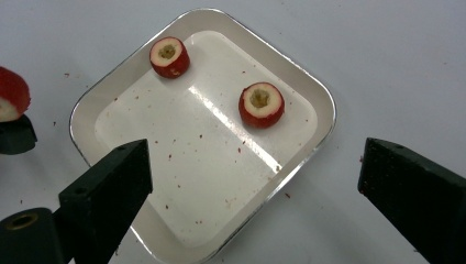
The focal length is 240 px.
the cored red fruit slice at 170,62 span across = 2.8 centimetres.
